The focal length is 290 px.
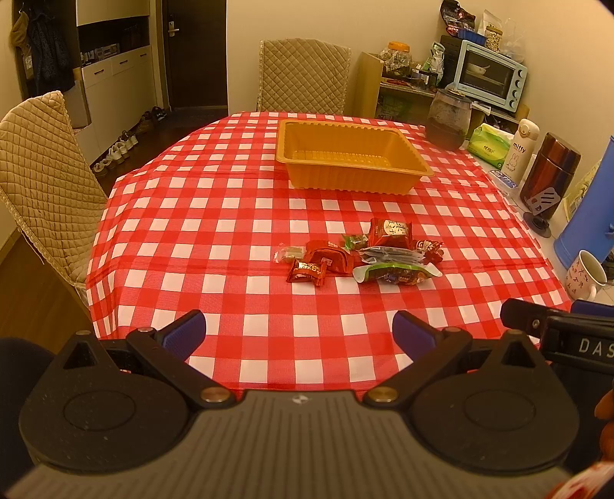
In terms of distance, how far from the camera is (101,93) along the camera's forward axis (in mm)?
1695

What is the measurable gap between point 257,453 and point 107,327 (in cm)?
42.0

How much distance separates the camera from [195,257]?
36.7 centimetres

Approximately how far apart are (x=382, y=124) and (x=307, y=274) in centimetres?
64.1

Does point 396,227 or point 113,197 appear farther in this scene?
point 113,197

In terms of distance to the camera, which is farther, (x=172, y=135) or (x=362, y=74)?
(x=172, y=135)

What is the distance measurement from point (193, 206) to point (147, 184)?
0.428 ft

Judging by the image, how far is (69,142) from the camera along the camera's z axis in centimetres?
70.7

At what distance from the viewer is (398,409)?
0.055m

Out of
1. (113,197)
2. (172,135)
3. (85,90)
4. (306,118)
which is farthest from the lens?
(172,135)

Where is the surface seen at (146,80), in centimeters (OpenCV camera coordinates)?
(-161.3, -170.5, 233.8)

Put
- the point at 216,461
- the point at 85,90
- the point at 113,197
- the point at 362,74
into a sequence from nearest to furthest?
1. the point at 216,461
2. the point at 113,197
3. the point at 362,74
4. the point at 85,90

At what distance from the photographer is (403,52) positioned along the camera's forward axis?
1.127 meters

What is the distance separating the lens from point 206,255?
372 mm

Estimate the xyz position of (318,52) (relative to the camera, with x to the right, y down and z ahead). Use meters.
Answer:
(0.090, -0.888, 1.121)

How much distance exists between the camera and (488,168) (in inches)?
26.37

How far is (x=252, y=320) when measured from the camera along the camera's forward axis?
30.6 cm

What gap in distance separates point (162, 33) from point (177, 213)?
3148 mm

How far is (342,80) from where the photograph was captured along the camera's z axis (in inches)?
47.48

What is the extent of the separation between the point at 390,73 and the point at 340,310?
1314 millimetres

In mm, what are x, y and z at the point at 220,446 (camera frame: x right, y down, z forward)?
(-15, 39, 43)

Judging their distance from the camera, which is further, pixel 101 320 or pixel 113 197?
pixel 113 197

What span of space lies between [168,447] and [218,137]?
27.04 inches
